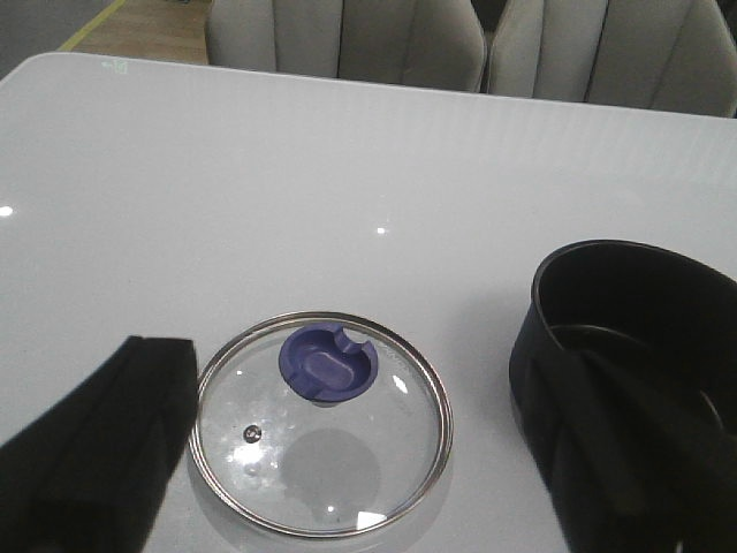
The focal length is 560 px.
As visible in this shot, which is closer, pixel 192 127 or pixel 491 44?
pixel 192 127

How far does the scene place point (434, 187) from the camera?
0.633 meters

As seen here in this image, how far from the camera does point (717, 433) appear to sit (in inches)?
2.98

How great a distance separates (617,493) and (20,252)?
514 millimetres

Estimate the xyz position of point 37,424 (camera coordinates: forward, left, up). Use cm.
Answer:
(7.6, 4.5, -2.3)

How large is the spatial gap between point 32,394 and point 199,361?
10.5 cm

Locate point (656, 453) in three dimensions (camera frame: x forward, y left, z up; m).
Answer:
(0.077, -0.039, -0.027)

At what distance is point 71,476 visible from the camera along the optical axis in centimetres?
6.8

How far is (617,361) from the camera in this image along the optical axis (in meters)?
0.449

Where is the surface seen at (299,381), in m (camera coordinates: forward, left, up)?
(0.333, 0.041, -0.077)

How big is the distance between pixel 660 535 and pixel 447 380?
0.355m

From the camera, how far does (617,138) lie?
79.2 centimetres

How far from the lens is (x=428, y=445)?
374mm

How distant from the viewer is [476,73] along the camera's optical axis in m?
1.014

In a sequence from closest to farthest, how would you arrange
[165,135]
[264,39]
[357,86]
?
[165,135], [357,86], [264,39]

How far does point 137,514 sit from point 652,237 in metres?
0.628

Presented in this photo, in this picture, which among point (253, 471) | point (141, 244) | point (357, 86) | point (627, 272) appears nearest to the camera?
point (253, 471)

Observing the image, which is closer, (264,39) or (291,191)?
(291,191)

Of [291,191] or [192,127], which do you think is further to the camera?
[192,127]

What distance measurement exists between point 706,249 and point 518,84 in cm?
56.8

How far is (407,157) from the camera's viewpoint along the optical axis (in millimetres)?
678

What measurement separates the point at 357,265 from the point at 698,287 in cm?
26.9

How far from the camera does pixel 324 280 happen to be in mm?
491
